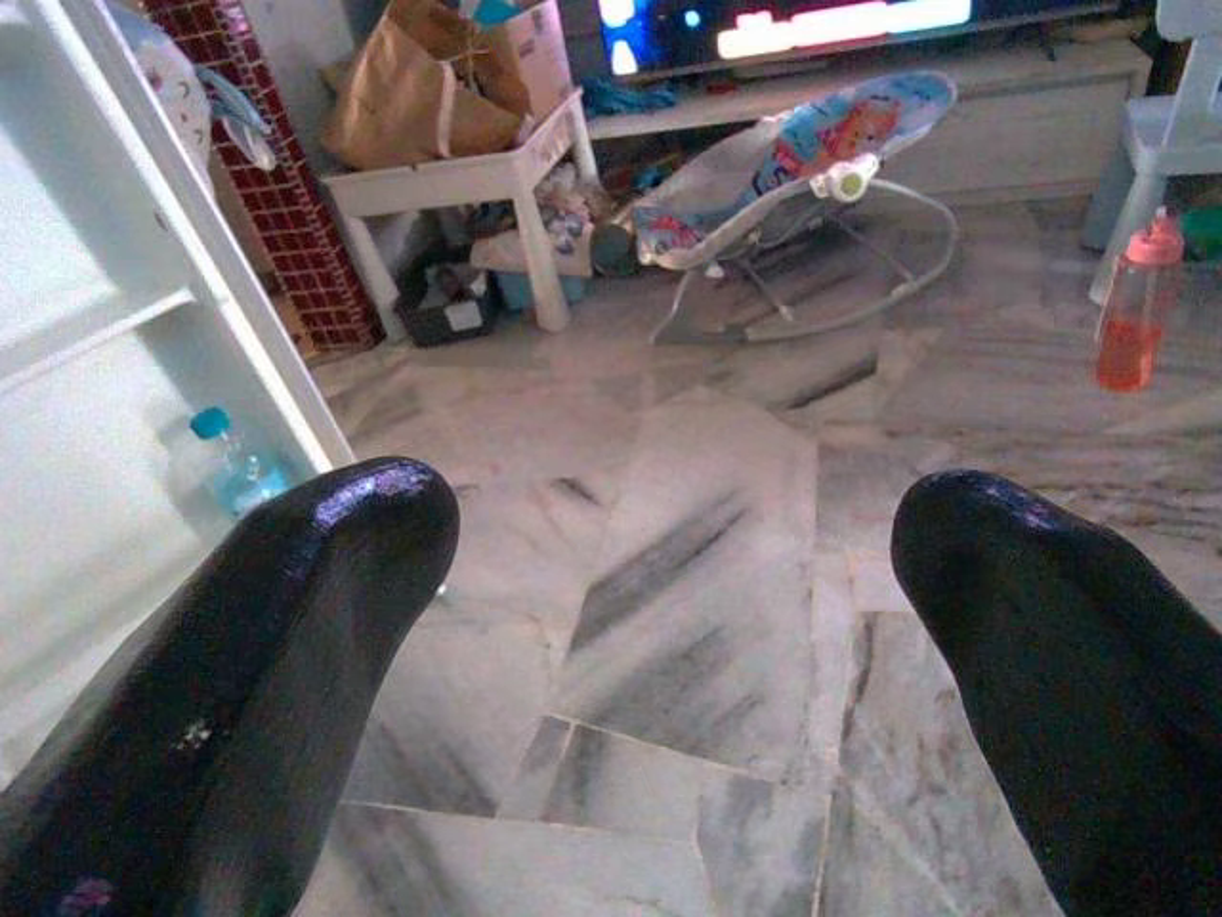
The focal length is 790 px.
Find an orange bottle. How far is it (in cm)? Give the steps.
Position in the image: (1142, 291)
Edges: (1115, 389), (1166, 213)
Apparent span = sqrt((1166 - 1115)^2 + (389 - 213)^2) = 183 px
Physical span ≈ 27.1 cm
Depth = focal length * physical span / apparent span = 790 * 27.1 / 183 = 117.0 cm
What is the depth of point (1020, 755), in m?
0.080
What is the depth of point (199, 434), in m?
0.678
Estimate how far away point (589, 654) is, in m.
1.030
